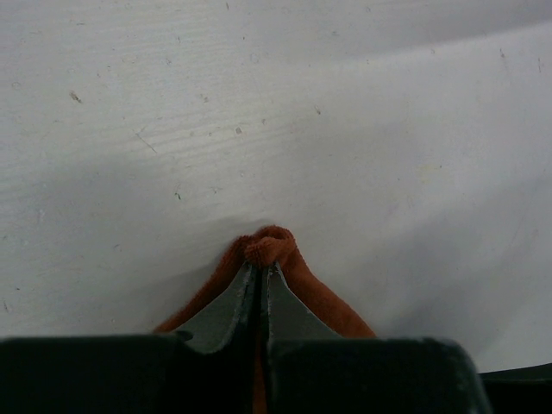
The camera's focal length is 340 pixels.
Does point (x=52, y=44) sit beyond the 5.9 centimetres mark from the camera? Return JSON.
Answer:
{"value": true}
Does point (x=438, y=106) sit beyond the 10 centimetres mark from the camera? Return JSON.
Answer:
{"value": true}
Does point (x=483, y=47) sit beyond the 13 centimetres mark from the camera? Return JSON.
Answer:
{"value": true}
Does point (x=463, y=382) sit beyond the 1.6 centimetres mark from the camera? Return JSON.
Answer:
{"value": true}
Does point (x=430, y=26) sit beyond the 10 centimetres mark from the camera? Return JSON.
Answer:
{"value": true}
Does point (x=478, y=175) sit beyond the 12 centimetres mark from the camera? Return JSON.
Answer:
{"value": true}
